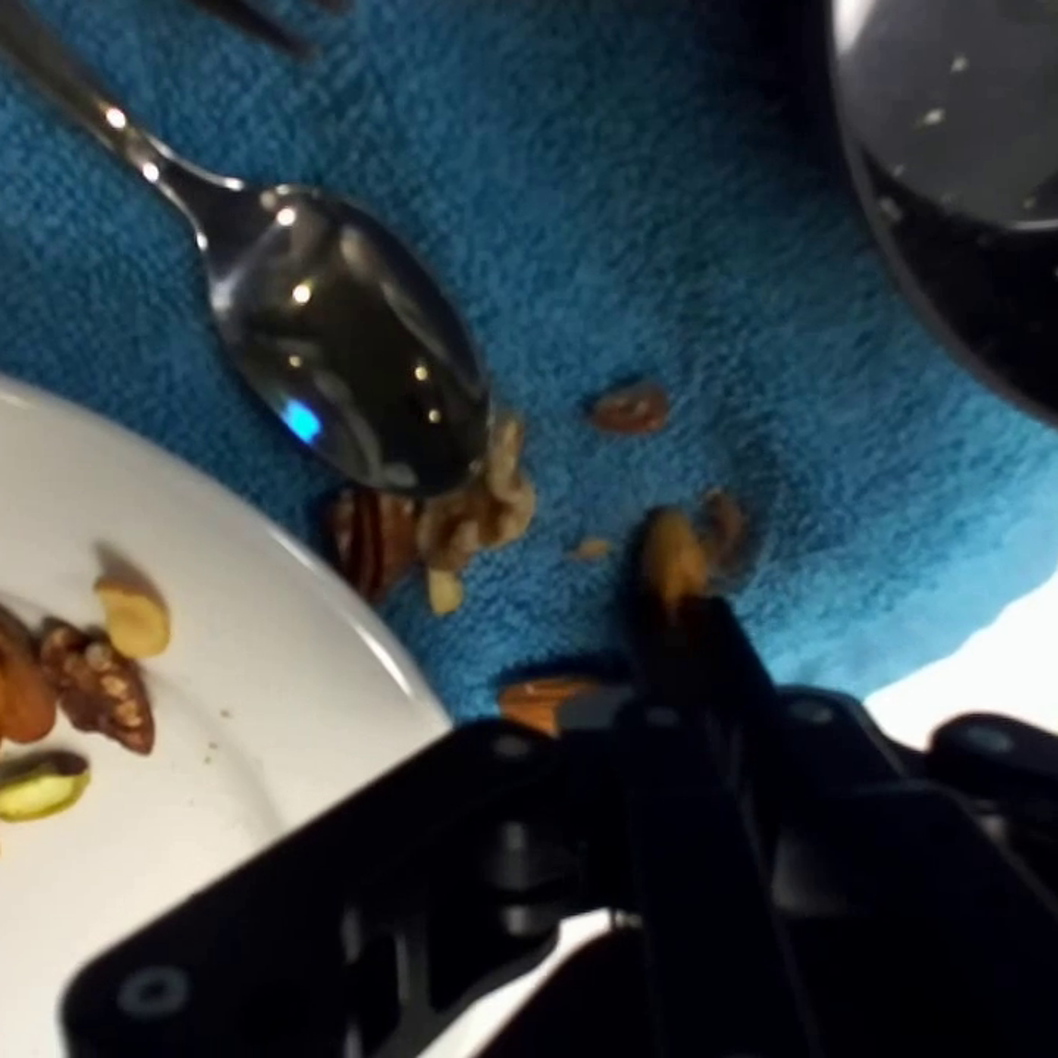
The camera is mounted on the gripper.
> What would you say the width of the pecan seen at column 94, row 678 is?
0.018 meters
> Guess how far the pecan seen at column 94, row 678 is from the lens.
0.162 meters
